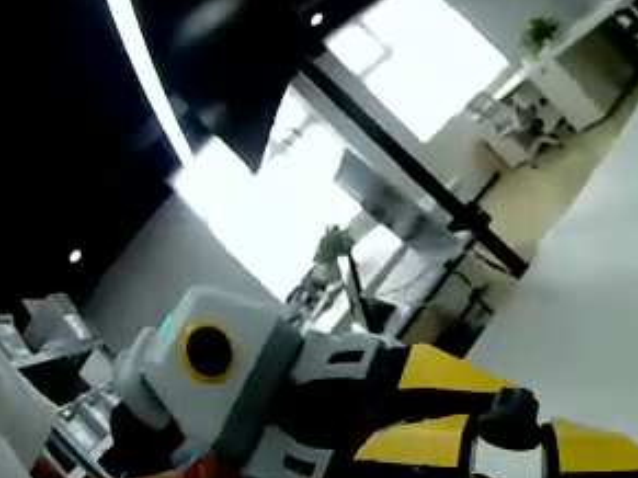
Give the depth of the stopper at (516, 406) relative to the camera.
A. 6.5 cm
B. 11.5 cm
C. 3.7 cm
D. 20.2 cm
B.
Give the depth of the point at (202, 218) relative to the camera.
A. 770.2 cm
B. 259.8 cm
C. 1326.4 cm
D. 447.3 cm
D.
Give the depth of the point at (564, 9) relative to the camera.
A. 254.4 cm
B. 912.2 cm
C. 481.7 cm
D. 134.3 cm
C.
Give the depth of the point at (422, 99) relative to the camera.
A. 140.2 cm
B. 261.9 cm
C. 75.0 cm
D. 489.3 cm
D.
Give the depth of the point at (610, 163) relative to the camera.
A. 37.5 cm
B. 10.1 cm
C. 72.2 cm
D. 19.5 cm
C.
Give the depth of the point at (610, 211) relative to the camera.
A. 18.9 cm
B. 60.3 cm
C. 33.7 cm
B.
